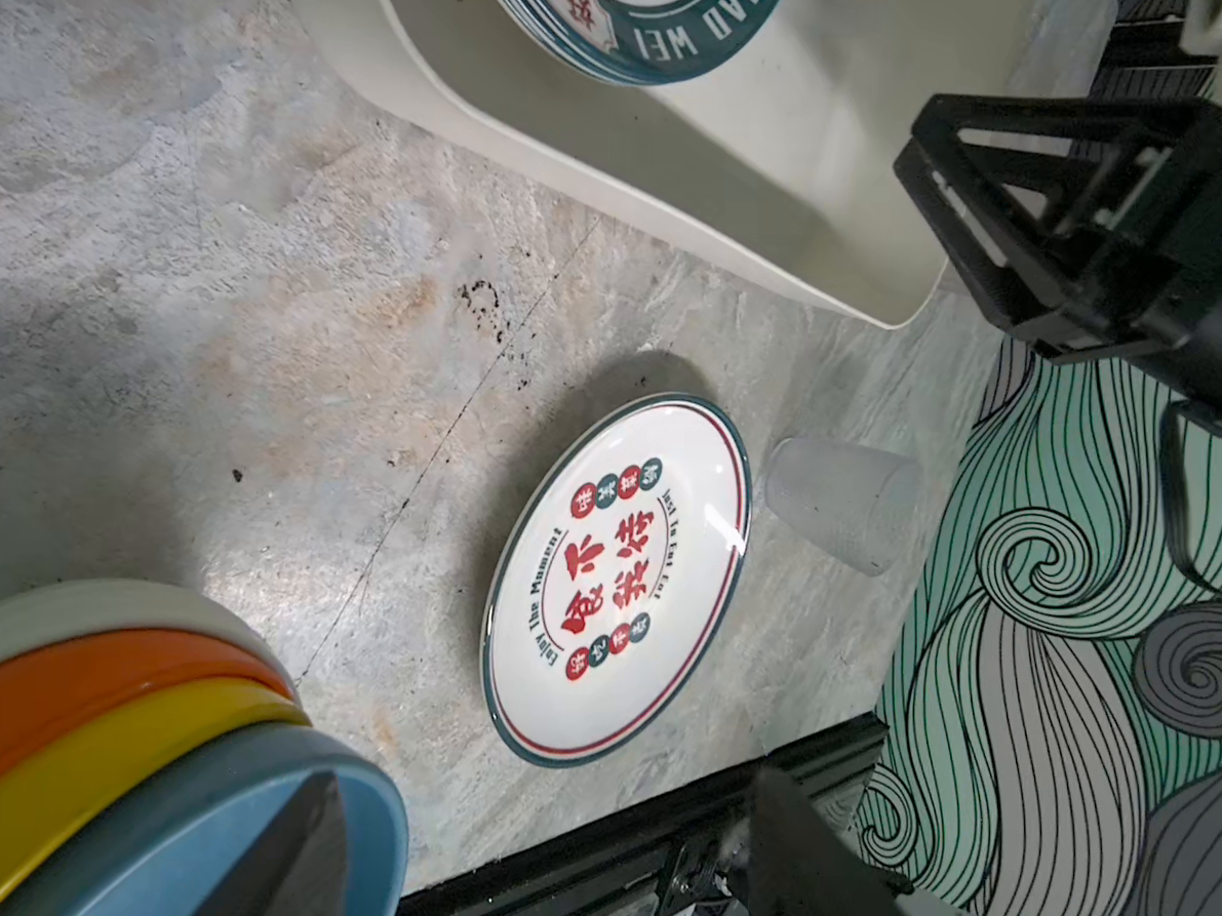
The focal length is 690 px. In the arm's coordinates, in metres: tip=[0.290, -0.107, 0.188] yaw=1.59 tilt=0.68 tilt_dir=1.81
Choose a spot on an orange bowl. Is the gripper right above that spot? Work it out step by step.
Orange bowl: at (37, 695)
Where the gripper would land: (192, 426)
Gap right in the picture ≈ -0.053 m
Gap up in the picture ≈ -0.021 m
Picture right, in the arm's axes = (cos(yaw), sin(yaw)) = (cos(1.59), sin(1.59)) = (-0.019, 1.000)
Picture up, in the arm's axes = (-sin(yaw), cos(yaw)) = (-1.000, -0.019)
Move = gap right · picture right + gap up · picture up = -0.053 · (-0.019, 1.000) + (-0.021) · (-1.000, -0.019) = (0.022, -0.053) m
Goal = tip + move = (0.290, -0.107) + (0.022, -0.053) = (0.312, -0.160) m
Length of the move = √(0.022² + (-0.053)²) = 0.057 m
Lined up (within 0.02 m)? 0.057 ≥ 0.02, so no
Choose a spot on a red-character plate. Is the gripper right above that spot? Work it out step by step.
Red-character plate: at (625, 551)
Where the gripper would land: (192, 426)
Gap right in the picture ≈ 0.207 m
Gap up in the picture ≈ -0.118 m
Picture right, in the arm's axes = (cos(yaw), sin(yaw)) = (cos(1.59), sin(1.59)) = (-0.019, 1.000)
Picture up, in the arm's axes = (-sin(yaw), cos(yaw)) = (-1.000, -0.019)
Move = gap right · picture right + gap up · picture up = 0.207 · (-0.019, 1.000) + (-0.118) · (-1.000, -0.019) = (0.114, 0.209) m
Goal = tip + move = (0.290, -0.107) + (0.114, 0.209) = (0.404, 0.102) m
Length of the move = √(0.114² + 0.209²) = 0.238 m
Lined up (within 0.02 m)? 0.238 ≥ 0.02, so no
